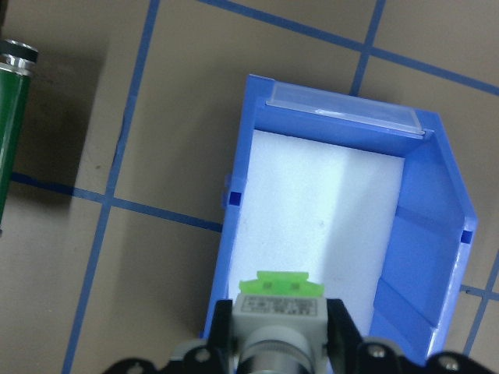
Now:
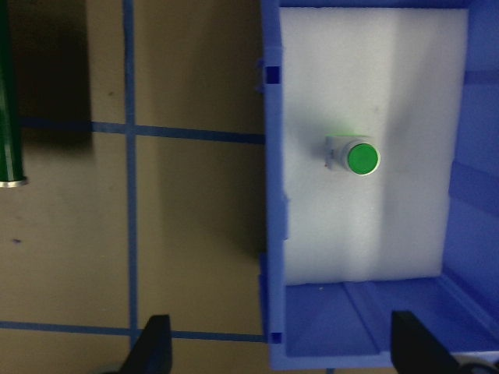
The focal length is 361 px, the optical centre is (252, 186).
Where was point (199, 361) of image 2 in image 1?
out of view
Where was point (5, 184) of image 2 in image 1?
out of view
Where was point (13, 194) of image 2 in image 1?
out of view
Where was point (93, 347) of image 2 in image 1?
out of view
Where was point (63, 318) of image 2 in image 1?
out of view
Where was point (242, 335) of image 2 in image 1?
out of view
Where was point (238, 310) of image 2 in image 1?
out of view
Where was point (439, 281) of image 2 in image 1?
out of view
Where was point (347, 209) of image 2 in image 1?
hidden
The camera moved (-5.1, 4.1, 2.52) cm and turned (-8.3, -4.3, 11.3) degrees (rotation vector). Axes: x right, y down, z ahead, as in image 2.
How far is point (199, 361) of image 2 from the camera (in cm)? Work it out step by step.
Match in image 1: out of view, so can't triangulate
Estimated depth ≈ 46.5 cm
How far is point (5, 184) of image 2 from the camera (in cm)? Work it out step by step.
Match in image 1: out of view, so can't triangulate
Estimated depth ≈ 31.5 cm
